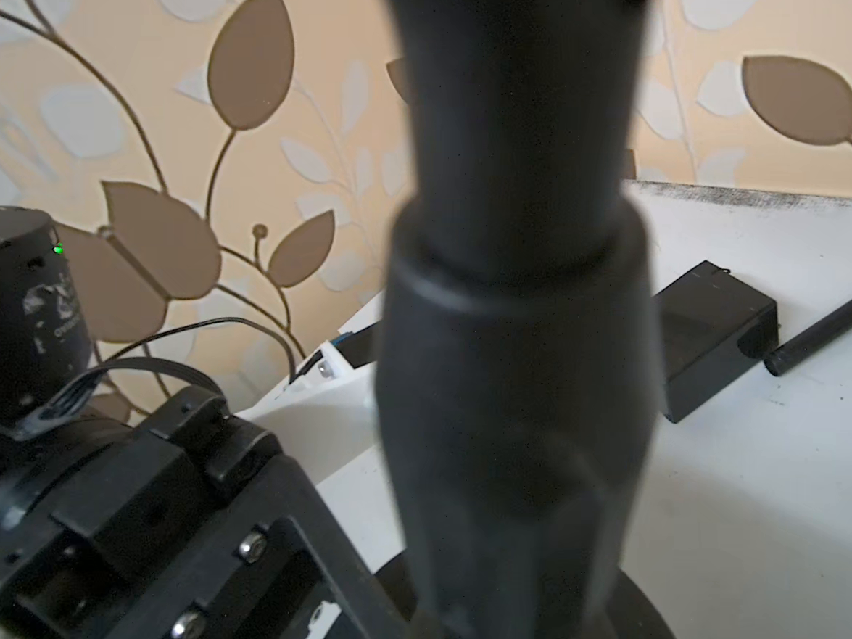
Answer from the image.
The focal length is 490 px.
1. The black box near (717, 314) right of the gripper?
Yes
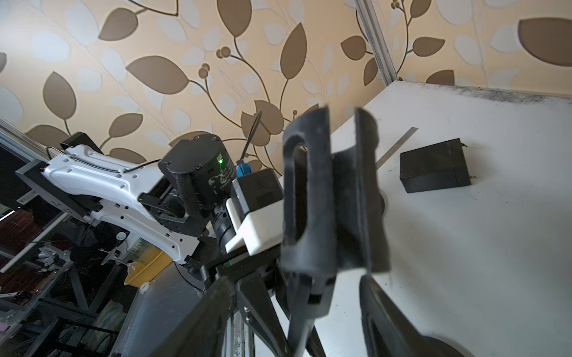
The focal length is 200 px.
2. The black box near (433, 165) right of the gripper?
Yes
